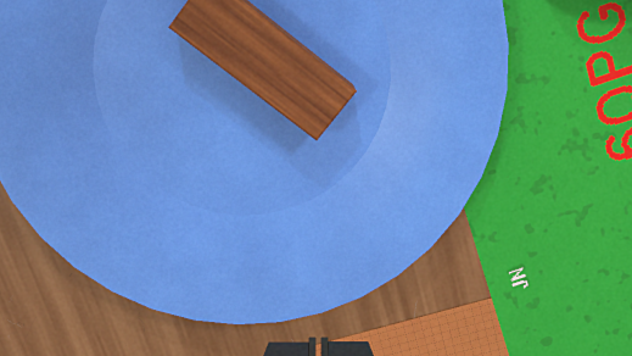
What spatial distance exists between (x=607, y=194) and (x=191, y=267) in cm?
21.2

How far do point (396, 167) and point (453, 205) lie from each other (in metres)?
0.03

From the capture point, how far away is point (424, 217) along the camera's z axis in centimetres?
35.2

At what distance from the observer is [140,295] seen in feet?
1.16

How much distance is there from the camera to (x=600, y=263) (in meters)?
0.38

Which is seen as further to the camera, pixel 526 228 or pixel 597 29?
pixel 526 228

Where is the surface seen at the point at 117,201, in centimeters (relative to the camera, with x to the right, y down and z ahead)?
(-9.5, 1.1, 35.1)

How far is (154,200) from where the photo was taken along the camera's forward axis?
0.36 meters

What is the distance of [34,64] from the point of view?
32.9cm

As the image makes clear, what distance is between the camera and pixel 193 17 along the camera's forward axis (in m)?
0.31

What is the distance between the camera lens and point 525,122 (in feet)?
1.18

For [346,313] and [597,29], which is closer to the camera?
[597,29]

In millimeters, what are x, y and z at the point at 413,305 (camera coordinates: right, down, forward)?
(51, 67, 384)

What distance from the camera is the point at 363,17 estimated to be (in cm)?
33.7

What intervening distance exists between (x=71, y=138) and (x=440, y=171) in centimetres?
17.4

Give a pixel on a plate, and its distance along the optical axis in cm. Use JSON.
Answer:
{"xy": [210, 154], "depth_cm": 35.2}

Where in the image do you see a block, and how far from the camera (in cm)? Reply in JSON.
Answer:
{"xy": [262, 56], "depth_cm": 31.8}

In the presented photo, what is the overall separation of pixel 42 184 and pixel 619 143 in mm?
280
